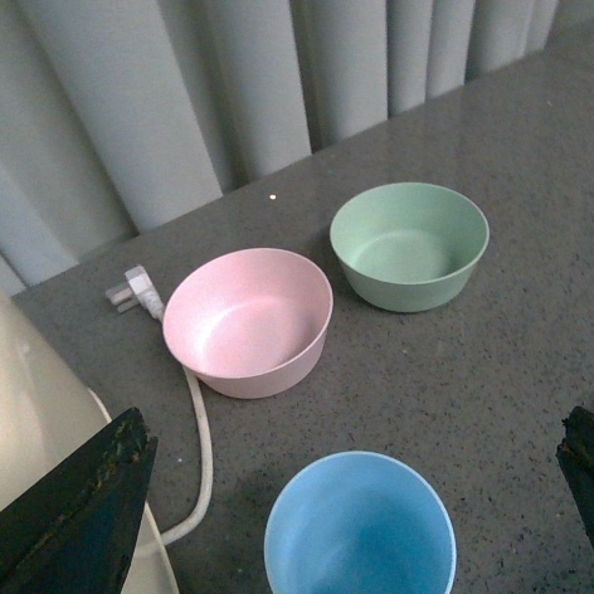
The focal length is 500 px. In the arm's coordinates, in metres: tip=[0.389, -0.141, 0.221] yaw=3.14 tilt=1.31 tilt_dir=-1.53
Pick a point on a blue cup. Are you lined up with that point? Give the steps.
Blue cup: pixel (359, 531)
Going straight down, the gripper lands: below the picture
Error right in the picture ≈ -0.002 m
Error up in the picture ≈ 0.048 m
Picture right, in the arm's axes = (cos(yaw), sin(yaw)) = (cos(3.14), sin(3.14)) = (-1.000, 0.002)
Picture up, in the arm's axes = (-sin(yaw), cos(yaw)) = (-0.002, -1.000)
Move = error right × picture right + error up × picture up = -0.002 × (-1.000, 0.002) + 0.048 × (-0.002, -1.000) = (0.002, -0.048) m
Target = tip + move = (0.389, -0.141) + (0.002, -0.048) = (0.391, -0.189) m
Distance to move = √(0.002² + (-0.048)²) = 0.048 m
Lined up (within 0.02 m)? 0.048 ≥ 0.02, so no
